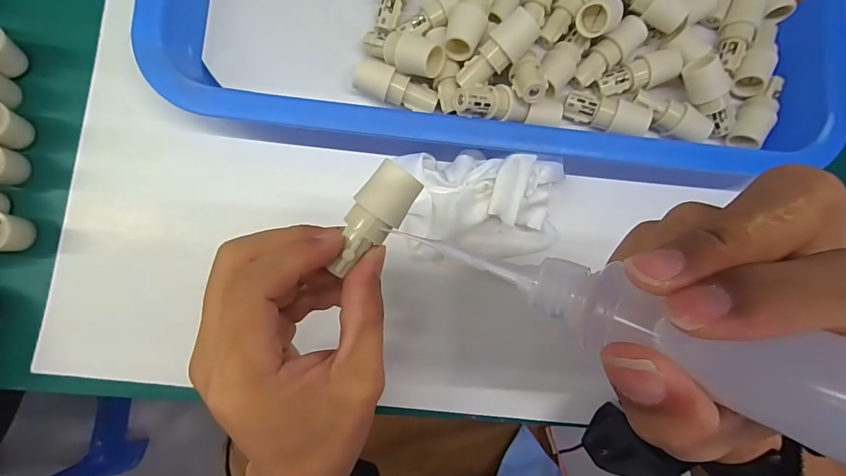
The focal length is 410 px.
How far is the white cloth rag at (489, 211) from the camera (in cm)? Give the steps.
Opposite edges: (395, 161), (562, 165)
Physical span ≈ 10.7 cm
Span in the image = √((562 − 395)² + (165 − 161)²) = 167 px
Depth = focal length × physical span ÷ span in the image = 410 × 10.7 ÷ 167 = 26.3 cm
